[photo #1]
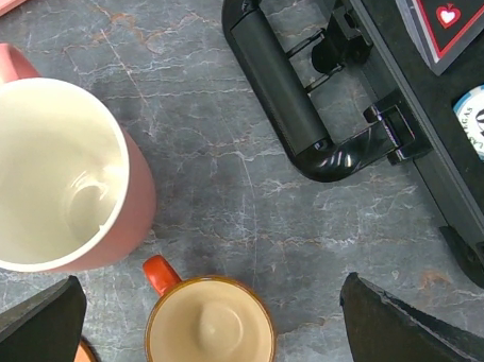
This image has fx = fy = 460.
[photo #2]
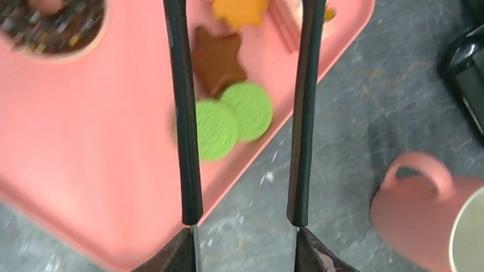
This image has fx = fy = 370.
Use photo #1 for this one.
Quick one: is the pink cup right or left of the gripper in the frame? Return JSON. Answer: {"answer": "left"}
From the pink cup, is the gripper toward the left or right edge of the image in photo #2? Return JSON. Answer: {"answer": "left"}
